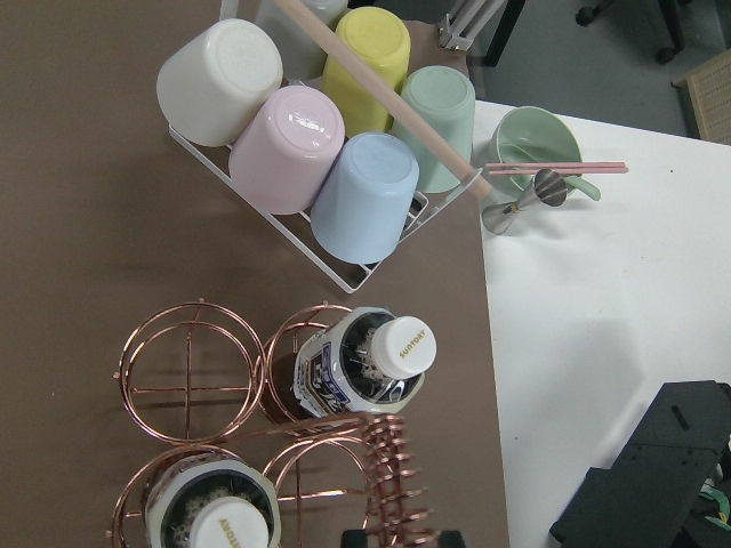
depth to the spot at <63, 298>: 0.428 m
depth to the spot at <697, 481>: 0.534 m
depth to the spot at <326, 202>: 0.398 m
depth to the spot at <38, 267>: 0.427 m
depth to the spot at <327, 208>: 0.399 m
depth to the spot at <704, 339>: 0.792 m
